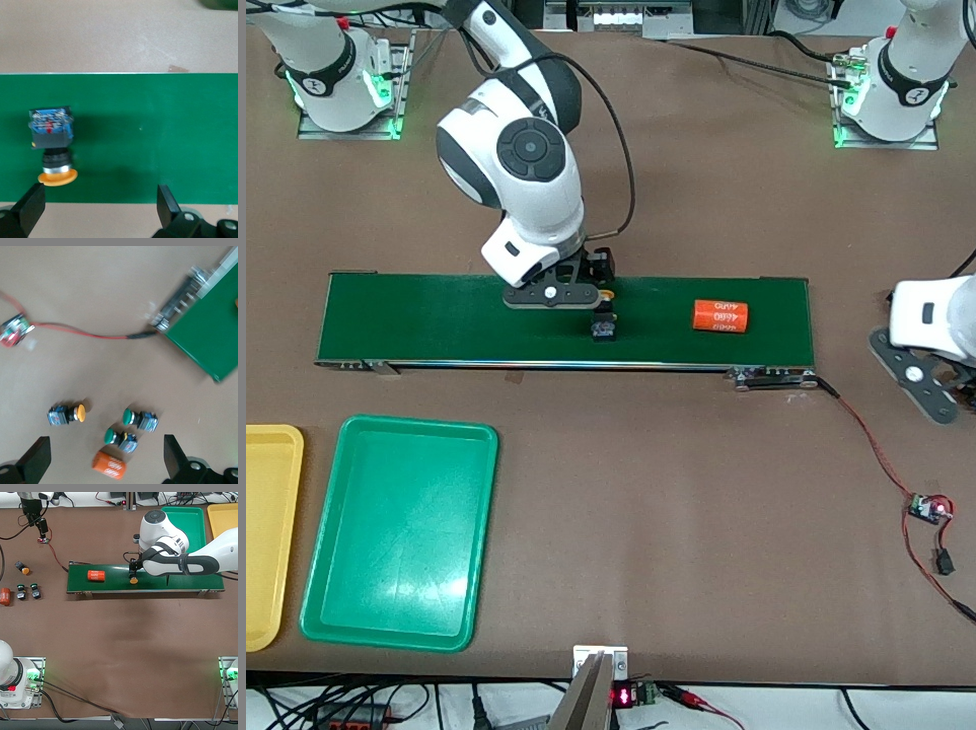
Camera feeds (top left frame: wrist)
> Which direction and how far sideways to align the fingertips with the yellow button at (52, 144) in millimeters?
50 millimetres to the left
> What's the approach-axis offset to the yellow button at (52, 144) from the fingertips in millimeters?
approximately 27 millimetres
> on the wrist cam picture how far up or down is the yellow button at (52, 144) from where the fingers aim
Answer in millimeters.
33 millimetres up
